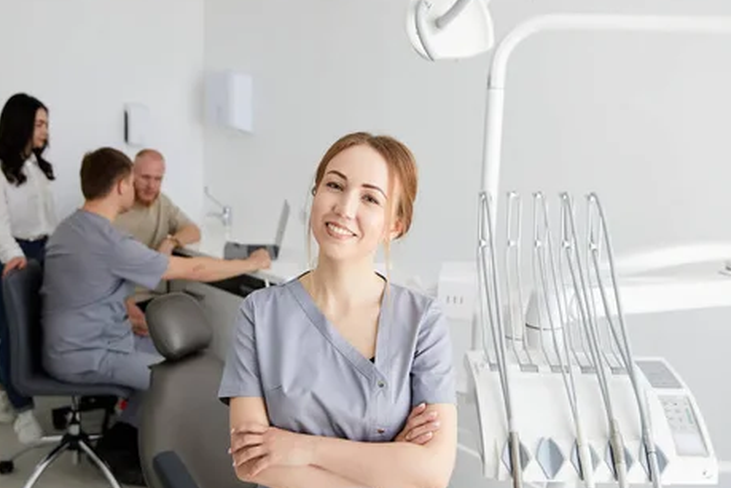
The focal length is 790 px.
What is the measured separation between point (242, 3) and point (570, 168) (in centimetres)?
211

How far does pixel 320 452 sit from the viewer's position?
1.21 metres

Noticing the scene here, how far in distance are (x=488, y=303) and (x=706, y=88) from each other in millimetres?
1439

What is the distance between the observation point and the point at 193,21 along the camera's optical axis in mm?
4287

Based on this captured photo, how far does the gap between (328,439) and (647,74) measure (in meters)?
1.79

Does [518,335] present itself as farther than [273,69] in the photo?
No

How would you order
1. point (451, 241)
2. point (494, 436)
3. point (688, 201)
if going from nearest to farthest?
point (494, 436)
point (688, 201)
point (451, 241)

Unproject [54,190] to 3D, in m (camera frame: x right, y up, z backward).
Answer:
(-1.54, 0.26, -3.90)

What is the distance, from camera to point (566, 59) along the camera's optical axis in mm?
2689

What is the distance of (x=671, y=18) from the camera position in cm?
141

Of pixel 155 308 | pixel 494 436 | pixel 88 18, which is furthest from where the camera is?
pixel 88 18

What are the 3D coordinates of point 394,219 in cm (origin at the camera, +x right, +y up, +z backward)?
(5, 4, -132)

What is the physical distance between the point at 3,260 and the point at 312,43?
1.65 m

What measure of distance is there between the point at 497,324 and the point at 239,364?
1.40 feet

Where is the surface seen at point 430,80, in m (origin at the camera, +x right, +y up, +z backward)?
(0.26, 0.66, -3.19)

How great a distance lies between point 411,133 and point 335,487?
2.24 m

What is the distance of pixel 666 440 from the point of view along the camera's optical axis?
4.06 feet

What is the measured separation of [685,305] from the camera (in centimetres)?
151

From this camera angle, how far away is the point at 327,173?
4.25 feet

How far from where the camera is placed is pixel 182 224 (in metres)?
3.75

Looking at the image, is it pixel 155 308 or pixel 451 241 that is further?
pixel 451 241

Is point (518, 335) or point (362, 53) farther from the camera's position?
point (362, 53)

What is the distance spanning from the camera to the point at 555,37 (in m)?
2.71
